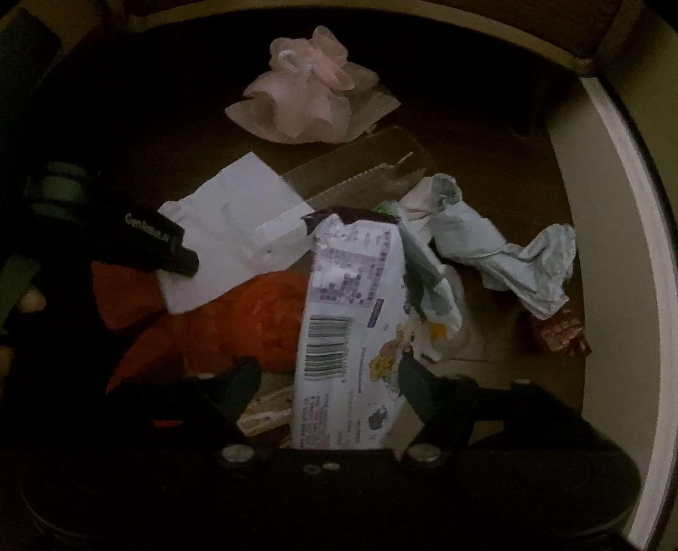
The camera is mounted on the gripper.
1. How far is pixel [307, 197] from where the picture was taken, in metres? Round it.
The camera is 0.27 metres from pixel [307, 197].
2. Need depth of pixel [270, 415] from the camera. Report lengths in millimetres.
It's roughly 210 millimetres from the lens.
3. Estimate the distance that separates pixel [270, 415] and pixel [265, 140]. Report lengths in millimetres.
About 248 millimetres.
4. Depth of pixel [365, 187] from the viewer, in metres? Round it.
It's roughly 0.27 metres from the lens.
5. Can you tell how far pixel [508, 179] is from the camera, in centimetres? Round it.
Estimated at 27 centimetres.
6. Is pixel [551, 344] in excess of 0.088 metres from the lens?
yes
